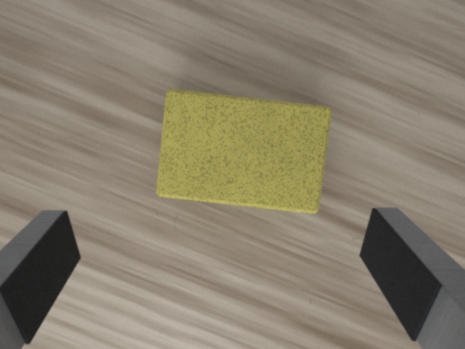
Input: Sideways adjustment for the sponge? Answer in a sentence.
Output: The left/right displacement of the sponge relative to the tool tip is 0.013 m to the right.
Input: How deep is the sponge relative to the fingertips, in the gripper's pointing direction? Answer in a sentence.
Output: The remaining forward travel before the fingers are even with the sponge is 0.071 m.
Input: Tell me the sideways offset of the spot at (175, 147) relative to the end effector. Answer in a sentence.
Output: To be in line with the spot at (175, 147), the fingertips should slide 0.024 m to the left.
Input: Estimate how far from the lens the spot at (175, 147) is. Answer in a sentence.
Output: The spot at (175, 147) lies at roughly 0.163 m from the camera.
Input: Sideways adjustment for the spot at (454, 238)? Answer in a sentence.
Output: Measured left/right from the fingertips, the spot at (454, 238) sits 0.155 m to the right.
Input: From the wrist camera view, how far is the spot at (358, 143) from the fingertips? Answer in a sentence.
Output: Distance from the claw tips to the spot at (358, 143) is estimated at 0.134 m.
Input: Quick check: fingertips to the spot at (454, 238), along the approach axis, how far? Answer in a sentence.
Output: The remaining forward travel before the fingers are even with the spot at (454, 238) is 0.072 m.
